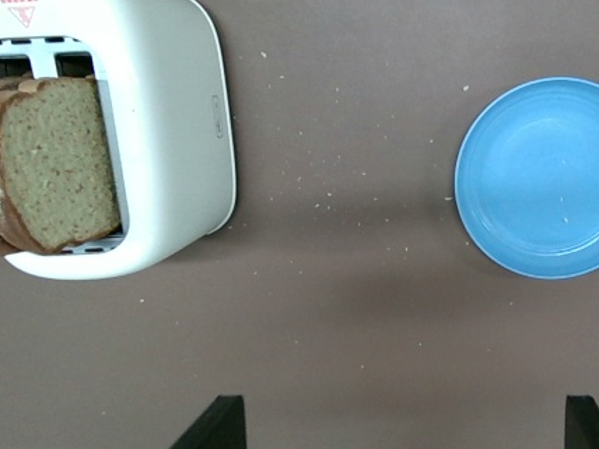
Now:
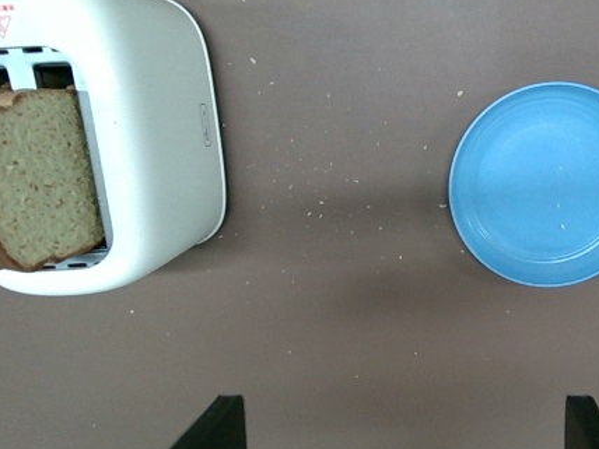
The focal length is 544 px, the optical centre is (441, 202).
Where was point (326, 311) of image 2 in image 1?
[333, 301]
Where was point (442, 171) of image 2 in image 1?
[448, 164]
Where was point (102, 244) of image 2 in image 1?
[119, 229]
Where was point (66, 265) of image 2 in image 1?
[83, 249]
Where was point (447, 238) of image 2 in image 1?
[452, 230]
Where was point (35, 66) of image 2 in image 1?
[57, 55]
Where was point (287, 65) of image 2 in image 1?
[297, 59]
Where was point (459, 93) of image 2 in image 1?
[465, 87]
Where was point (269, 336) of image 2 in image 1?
[276, 326]
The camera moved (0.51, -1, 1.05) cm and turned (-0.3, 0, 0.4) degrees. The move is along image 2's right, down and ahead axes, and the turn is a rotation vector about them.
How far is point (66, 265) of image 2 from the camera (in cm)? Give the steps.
Match in image 1: (83, 249)
Lens distortion: small
Without the rotation = (83, 249) rotated by (0.3, 0, -0.4) degrees = (83, 249)
Disparity in x = 83 − 66 = 17 px
Pixels from centre = 83 − 441 = -358 px
Depth = (focal length × move right − pixels from centre × move ahead) / disparity = (544 × 0.51 − (-358) × 1.05) / 17 = (277.44 − (-375.9)) / 17 = 653.34 / 17 = 38.4 cm
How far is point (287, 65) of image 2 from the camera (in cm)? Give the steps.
Match in image 1: (297, 59)
Lens distortion: small
Without the rotation = (297, 59) rotated by (0.3, 0, -0.4) degrees = (296, 57)
Disparity in x = 296 − 287 = 9 px, too small to triangulate
Depth by eye ≈ 50.8 cm
